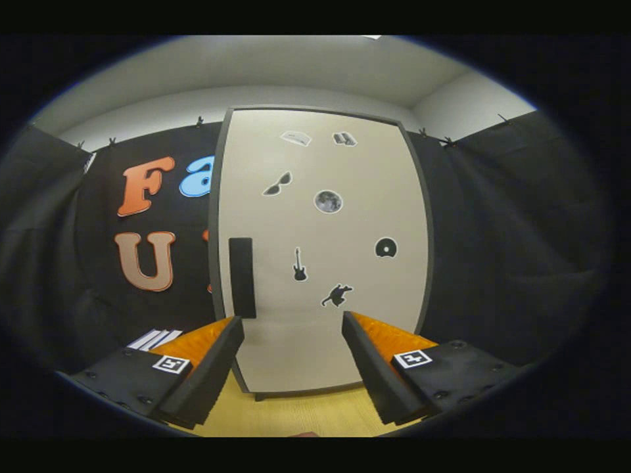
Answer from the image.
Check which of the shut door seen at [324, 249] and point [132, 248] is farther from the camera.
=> point [132, 248]
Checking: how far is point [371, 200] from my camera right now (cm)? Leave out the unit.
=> 38.4
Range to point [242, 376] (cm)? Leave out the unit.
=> 33.5
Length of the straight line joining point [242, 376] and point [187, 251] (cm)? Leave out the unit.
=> 59.6
